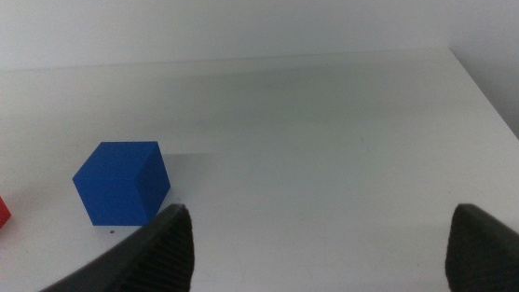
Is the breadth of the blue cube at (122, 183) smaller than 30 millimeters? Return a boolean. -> False
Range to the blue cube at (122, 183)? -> 31.6 centimeters
